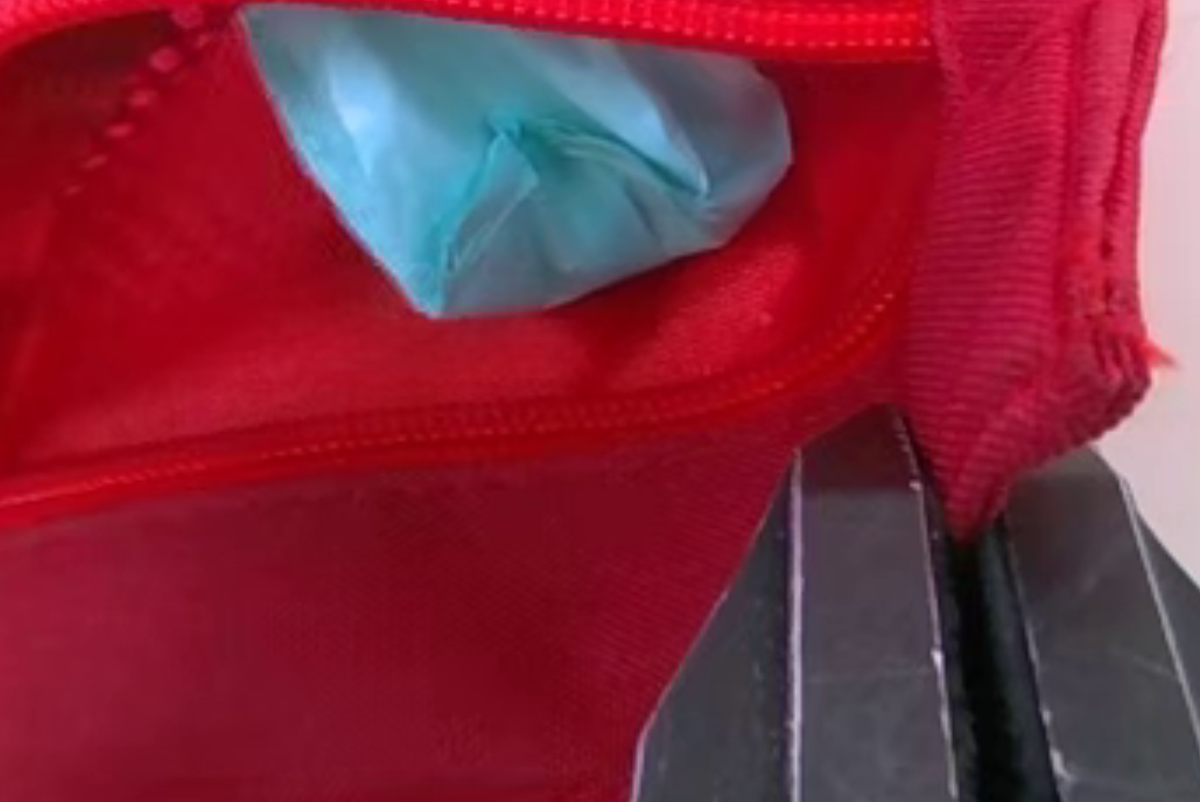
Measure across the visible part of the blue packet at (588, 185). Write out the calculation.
Actual span ≈ 3.9 cm
Opposite edges: (296, 150), (758, 206)
Span in pixels = sqrt((758 - 296)^2 + (206 - 150)^2) = 465 px
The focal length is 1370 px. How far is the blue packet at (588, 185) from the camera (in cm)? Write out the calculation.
Distance = focal length * actual span / span in pixels = 1370 * 3.9 / 465 = 11.5 cm
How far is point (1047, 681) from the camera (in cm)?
6.4
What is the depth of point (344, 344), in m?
0.124
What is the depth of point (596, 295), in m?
0.123
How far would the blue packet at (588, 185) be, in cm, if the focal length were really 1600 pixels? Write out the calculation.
Distance = focal length * actual span / span in pixels = 1600 * 3.9 / 465 = 13.4 cm
